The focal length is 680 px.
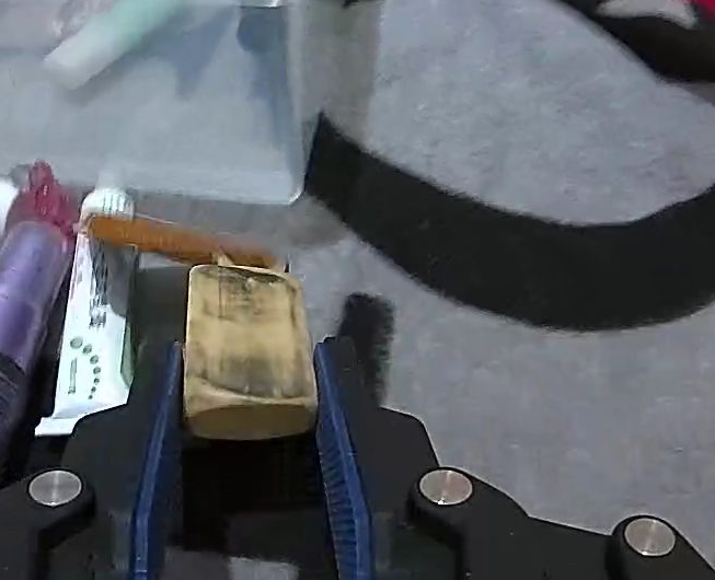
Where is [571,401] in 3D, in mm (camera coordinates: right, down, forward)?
(53, 28, 160)

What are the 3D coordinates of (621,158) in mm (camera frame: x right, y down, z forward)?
(87, -40, 205)

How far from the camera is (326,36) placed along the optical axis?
203mm

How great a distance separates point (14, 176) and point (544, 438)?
17.2cm

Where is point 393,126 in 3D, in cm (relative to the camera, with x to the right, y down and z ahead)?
(1.2, -5.3, 21.6)

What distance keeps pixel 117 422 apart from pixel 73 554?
0.026 metres

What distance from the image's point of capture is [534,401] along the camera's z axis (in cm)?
16.0

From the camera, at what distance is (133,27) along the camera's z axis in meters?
0.146

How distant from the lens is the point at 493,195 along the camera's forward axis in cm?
19.8

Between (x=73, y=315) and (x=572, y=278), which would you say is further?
(x=572, y=278)

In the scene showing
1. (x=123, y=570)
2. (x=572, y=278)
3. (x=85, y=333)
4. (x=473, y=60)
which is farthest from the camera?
(x=473, y=60)

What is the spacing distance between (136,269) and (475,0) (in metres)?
0.166

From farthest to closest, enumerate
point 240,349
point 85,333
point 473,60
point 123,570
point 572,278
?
point 473,60
point 572,278
point 85,333
point 240,349
point 123,570

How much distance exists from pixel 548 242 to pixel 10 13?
158 mm

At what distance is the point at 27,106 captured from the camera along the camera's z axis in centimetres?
17.2

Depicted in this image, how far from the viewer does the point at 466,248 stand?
187mm

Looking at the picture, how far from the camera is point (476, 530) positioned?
2.99 inches

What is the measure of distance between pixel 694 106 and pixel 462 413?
144 mm

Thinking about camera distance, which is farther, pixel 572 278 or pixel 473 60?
pixel 473 60

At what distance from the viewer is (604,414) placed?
157 mm

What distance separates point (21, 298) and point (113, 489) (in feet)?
0.292

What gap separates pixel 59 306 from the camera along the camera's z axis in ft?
0.543

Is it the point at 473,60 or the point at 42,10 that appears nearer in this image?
the point at 42,10
